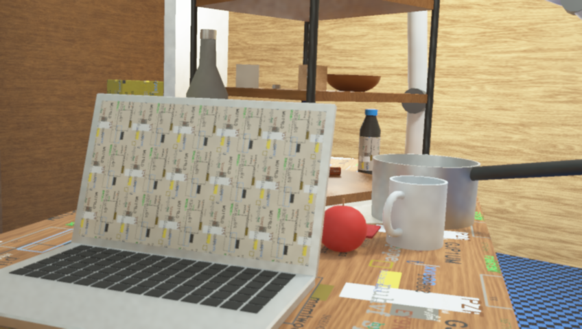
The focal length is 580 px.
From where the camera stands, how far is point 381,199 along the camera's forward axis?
35.83 inches

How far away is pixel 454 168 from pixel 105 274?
1.711ft

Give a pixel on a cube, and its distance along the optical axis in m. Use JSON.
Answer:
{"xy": [247, 75], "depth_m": 1.206}

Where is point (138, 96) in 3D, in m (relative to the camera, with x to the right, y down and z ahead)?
(-0.183, -0.081, 0.699)

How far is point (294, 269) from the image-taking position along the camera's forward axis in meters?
0.608

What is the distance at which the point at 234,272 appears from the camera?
0.600 m

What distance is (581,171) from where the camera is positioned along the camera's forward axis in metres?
0.769

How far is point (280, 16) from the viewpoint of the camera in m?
1.333

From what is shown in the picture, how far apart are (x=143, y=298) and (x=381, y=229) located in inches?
17.12

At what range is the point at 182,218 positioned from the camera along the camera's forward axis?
65.4cm

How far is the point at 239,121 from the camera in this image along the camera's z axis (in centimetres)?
65.5

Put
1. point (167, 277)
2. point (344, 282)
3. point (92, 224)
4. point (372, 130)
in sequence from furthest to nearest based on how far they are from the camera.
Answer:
point (372, 130)
point (92, 224)
point (344, 282)
point (167, 277)

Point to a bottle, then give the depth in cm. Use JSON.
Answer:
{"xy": [368, 141], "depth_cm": 136.3}

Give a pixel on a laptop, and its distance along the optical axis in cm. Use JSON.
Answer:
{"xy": [185, 219], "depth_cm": 65.3}

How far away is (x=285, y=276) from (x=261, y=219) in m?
0.070

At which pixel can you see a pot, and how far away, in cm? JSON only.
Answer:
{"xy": [456, 179], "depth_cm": 86.6}

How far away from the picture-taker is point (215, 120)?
2.177 feet

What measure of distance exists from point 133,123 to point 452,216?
1.591 ft

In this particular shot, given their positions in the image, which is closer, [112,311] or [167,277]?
[112,311]

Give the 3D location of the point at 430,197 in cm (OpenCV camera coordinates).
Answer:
(18.0, 4.2, 74.7)

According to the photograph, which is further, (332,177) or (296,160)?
(332,177)
